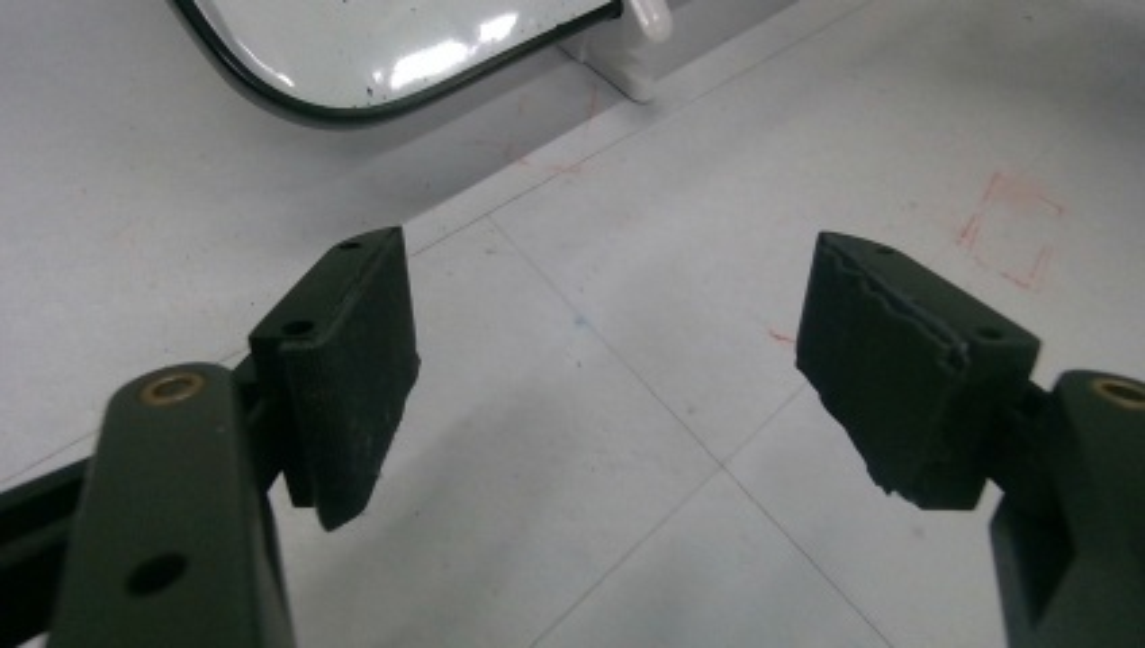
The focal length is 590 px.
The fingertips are 41mm off the table.
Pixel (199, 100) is 0mm above the table.
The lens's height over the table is 131mm.
